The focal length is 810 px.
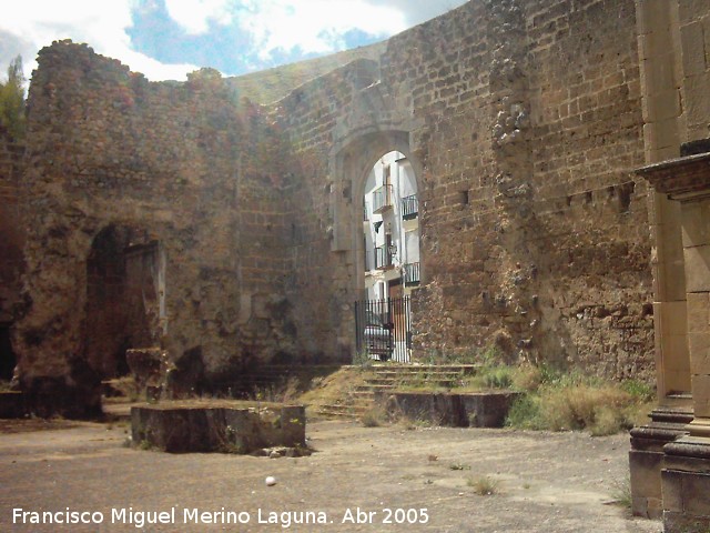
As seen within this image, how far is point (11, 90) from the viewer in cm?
2089

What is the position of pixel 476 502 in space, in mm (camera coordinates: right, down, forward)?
(821, 1594, 5508)

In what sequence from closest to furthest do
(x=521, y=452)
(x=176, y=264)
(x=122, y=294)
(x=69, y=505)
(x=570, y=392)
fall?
(x=69, y=505), (x=521, y=452), (x=570, y=392), (x=176, y=264), (x=122, y=294)

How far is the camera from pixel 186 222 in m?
16.5

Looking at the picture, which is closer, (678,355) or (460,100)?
(678,355)

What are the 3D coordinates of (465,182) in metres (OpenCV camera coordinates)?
(1.89, -1.43, 13.92)

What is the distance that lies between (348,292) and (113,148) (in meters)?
5.40

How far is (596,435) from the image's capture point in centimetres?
887

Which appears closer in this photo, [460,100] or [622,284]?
[622,284]

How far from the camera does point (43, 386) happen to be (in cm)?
1416

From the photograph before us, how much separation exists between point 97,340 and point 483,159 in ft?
35.7

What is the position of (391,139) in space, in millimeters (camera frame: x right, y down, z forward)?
(712, -2510, 16094)

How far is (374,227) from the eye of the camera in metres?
36.2

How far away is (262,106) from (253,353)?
5.68m

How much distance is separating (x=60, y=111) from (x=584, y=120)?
9383 millimetres

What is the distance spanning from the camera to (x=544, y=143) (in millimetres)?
12469

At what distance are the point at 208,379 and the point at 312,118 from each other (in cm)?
597

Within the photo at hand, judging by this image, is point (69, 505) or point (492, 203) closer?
point (69, 505)

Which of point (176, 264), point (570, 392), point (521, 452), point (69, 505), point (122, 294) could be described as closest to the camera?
point (69, 505)

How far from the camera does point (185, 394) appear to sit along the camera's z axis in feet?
51.7

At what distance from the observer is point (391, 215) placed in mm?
34375

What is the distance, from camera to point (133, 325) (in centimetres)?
1991

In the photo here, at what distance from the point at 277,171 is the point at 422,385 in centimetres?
752
